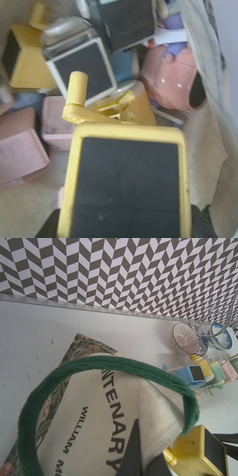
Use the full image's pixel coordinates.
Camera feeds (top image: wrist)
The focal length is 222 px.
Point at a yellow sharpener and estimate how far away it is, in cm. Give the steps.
Location: (125, 205)
Opposite edges: (65, 177), (187, 177)
Size in the image = 187 - 65 = 122 px
Physical size ≈ 4.2 cm
Depth = focal length · physical size / size in the image = 222 · 4.2 / 122 = 7.6 cm
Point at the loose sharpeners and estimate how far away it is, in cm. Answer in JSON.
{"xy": [5, 158], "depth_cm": 23.2}
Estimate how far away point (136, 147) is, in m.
0.080
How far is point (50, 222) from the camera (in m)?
0.084
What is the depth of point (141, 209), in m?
0.073
